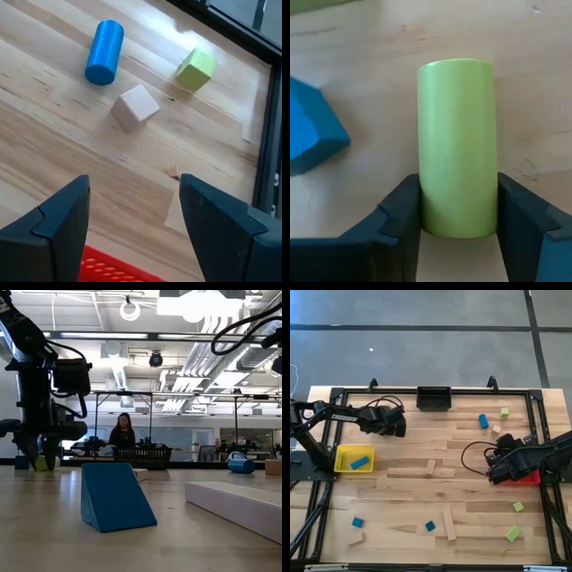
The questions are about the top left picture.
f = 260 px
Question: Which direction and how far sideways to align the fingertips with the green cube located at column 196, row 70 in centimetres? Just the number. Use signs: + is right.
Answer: 7.7

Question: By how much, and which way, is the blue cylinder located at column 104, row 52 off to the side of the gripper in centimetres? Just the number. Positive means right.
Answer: -2.1

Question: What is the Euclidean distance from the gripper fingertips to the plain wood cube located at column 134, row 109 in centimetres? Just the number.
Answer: 13.0

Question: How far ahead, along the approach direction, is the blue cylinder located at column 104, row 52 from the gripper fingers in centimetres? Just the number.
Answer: 16.4

